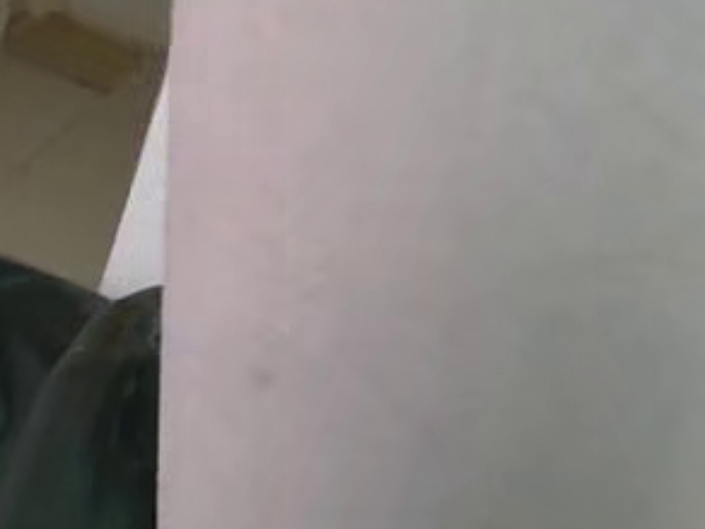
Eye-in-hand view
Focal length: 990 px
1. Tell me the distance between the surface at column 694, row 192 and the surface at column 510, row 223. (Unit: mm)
10 millimeters
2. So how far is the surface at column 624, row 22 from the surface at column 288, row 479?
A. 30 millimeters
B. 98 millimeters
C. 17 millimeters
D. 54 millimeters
A.
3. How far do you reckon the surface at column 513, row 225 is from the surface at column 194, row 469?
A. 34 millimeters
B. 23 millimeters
B.
